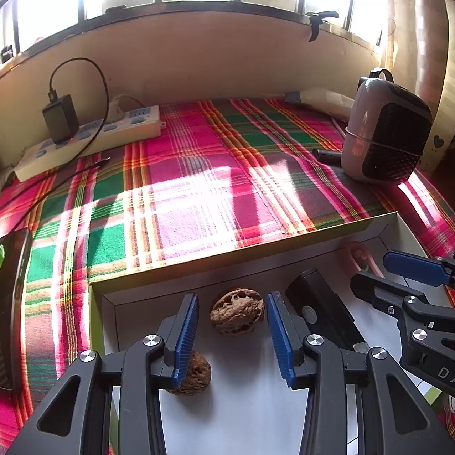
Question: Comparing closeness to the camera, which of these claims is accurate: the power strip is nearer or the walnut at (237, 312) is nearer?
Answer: the walnut is nearer

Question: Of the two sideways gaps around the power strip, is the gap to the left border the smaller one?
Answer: yes

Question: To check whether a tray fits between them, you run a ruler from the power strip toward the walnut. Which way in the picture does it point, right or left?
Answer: right

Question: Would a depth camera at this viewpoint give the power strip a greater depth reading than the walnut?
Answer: yes

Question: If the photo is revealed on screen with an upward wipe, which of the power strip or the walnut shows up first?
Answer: the walnut

